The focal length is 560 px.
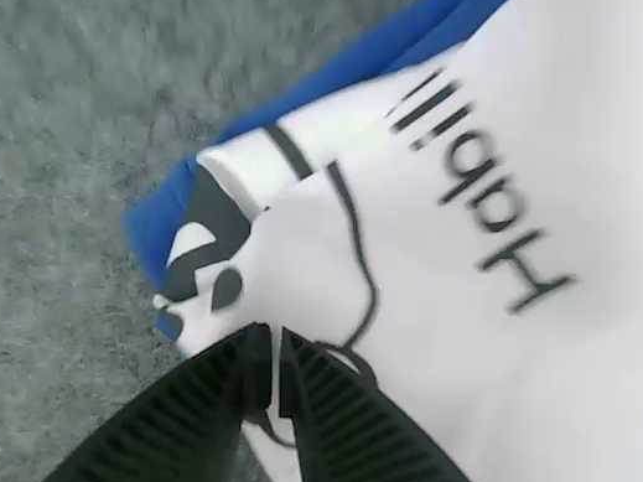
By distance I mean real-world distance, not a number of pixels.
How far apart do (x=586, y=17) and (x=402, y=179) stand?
60 millimetres

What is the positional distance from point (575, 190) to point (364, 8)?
10.0 centimetres

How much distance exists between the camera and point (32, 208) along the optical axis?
0.630 ft

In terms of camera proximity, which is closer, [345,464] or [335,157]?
[345,464]

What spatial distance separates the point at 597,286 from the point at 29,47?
0.187 m

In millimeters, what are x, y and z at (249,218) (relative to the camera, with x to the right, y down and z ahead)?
(-19, -6, 149)

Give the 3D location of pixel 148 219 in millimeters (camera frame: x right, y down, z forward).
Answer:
(-49, -6, 156)

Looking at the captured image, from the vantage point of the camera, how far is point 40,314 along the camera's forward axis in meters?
0.197

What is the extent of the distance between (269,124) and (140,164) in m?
0.063

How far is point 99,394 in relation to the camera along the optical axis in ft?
0.668

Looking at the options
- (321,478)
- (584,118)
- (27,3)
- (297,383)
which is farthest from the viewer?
(27,3)

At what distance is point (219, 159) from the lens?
0.486 ft

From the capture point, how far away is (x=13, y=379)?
0.199 meters

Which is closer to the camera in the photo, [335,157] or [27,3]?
[335,157]

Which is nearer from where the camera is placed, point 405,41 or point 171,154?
point 405,41

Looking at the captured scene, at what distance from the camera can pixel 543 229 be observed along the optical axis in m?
0.146

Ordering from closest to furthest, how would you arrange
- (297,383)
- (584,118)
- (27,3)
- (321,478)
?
(321,478) → (297,383) → (584,118) → (27,3)

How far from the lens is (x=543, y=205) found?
146 mm

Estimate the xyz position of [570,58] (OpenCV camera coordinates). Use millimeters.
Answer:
(63, -46, 144)

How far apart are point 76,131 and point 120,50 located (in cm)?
3.1

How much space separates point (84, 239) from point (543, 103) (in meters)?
0.153

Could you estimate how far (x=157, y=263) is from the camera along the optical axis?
15.7cm

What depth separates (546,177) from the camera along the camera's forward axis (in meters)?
0.145
